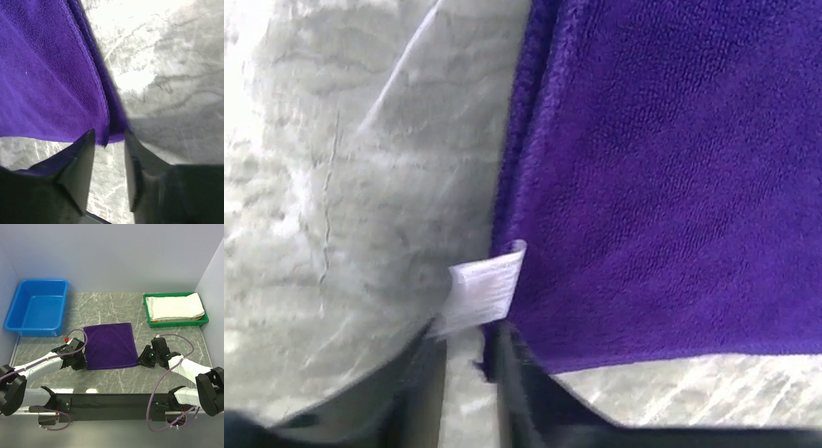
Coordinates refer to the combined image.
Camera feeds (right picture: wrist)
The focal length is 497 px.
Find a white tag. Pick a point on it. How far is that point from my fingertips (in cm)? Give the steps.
Where the fingertips would meet: pixel (470, 330), depth ≈ 14.9 cm
White tag: pixel (486, 288), depth ≈ 13.9 cm
Ahead = object depth − fingertip depth = 13.9 − 14.9 = -1.0 cm
Right of the fingertips ≈ 0.5 cm
Down from the fingertips ≈ -1.3 cm
Straight-line distance = √(ahead² + right² + down²) = √((-1.0)² + 0.5² + (-1.3)²) = 1.7 cm
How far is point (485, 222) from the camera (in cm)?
14.7
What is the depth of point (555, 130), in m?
0.129
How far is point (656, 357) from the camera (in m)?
0.188
